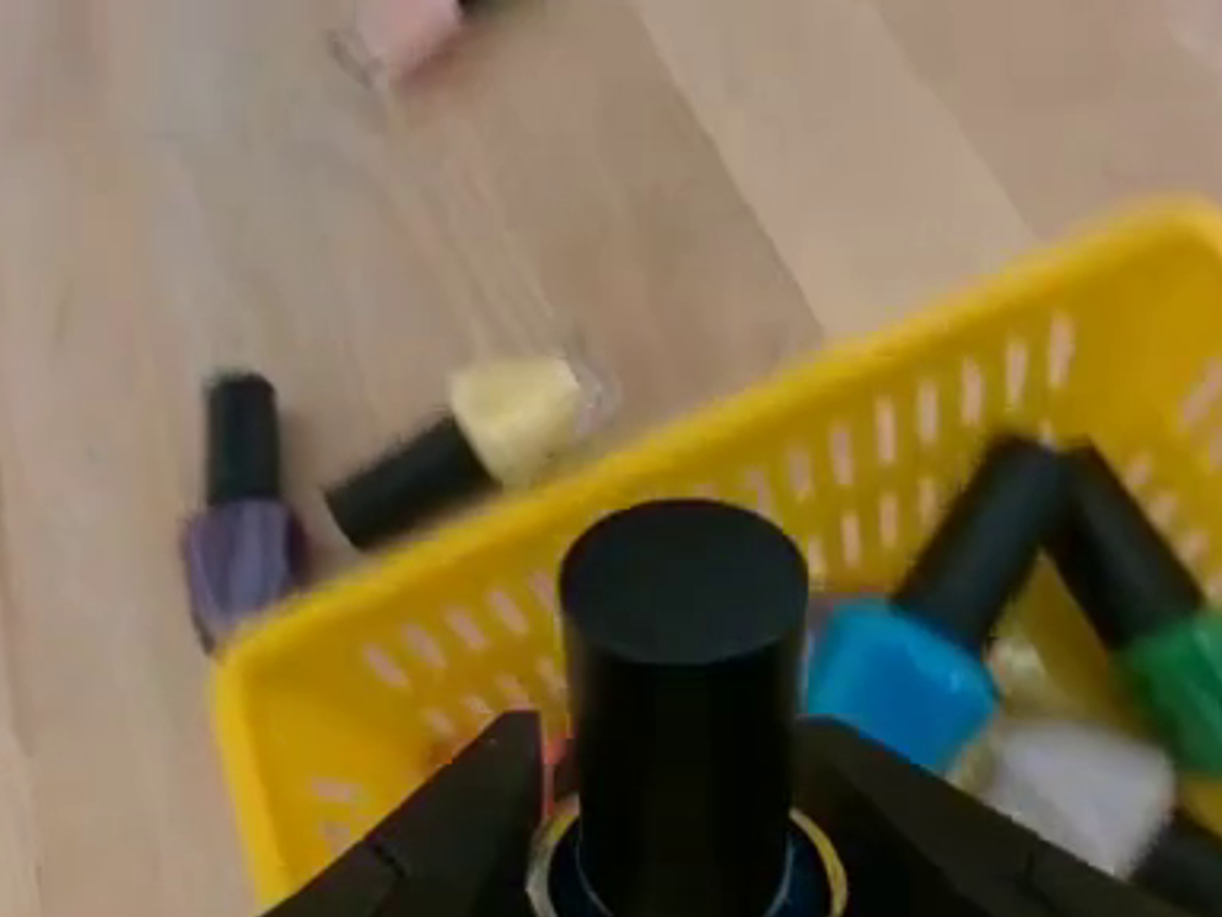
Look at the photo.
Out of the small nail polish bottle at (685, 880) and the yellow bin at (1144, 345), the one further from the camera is the yellow bin.
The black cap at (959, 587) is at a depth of 0.146 m.
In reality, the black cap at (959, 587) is 0.014 m wide.
